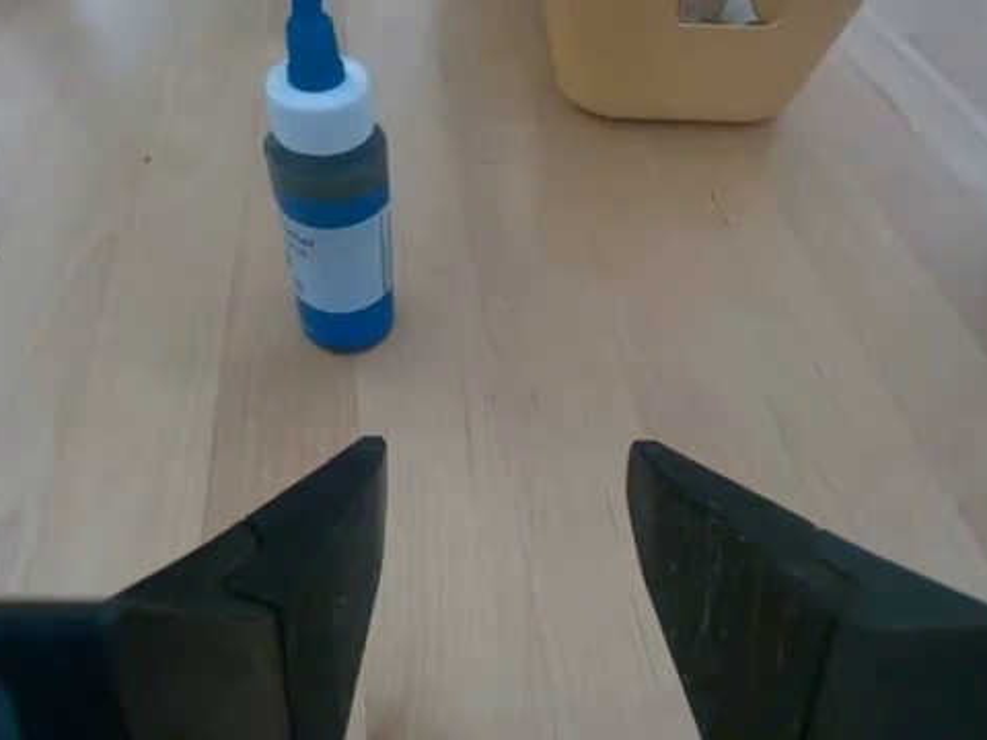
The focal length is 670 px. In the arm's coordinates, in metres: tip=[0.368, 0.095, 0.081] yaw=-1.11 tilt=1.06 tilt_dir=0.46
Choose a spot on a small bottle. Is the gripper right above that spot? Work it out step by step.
Small bottle: at (327, 146)
Where the gripper would land: (484, 652)
Offset right in the image ≈ -0.042 m
Offset up in the image ≈ 0.104 m
Image right, in the arm's axes = (cos(yaw), sin(yaw)) = (cos(-1.11), sin(-1.11)) = (0.445, -0.896)
Image up, in the arm's axes = (-sin(yaw), cos(yaw)) = (0.896, 0.445)
Move = offset right * image right + offset up * image up = -0.042 * (0.445, -0.896) + 0.104 * (0.896, 0.445) = (0.074, 0.084) m
New position = tip + move = (0.368, 0.095) + (0.074, 0.084) = (0.442, 0.179) m
Length of the move = sqrt(0.074^2 + 0.084^2) = 0.112 m
Lined up (within 0.02 m)? 0.112 >= 0.02, so no
